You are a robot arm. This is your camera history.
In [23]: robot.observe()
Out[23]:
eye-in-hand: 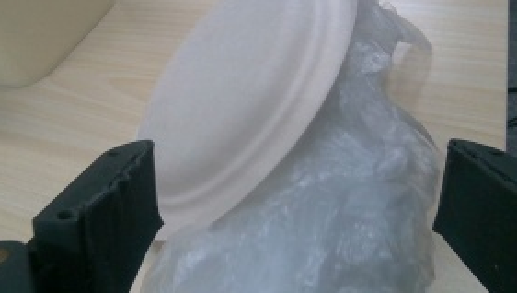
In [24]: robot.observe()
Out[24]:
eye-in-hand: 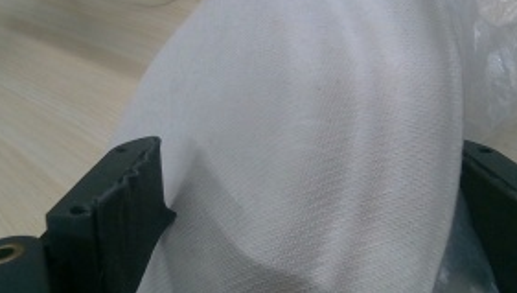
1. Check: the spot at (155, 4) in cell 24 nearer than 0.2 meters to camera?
Nope.
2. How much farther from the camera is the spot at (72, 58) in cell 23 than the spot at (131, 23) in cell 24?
0.084 meters.
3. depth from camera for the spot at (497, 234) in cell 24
0.074 meters.
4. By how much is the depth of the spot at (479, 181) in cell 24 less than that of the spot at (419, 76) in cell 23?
0.182 meters.
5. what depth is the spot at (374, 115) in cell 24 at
0.081 meters.
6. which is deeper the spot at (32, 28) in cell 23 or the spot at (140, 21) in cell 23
The spot at (140, 21) in cell 23.
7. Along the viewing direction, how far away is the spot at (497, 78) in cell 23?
0.248 meters.
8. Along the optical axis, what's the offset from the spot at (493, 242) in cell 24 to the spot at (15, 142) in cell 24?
0.165 meters.
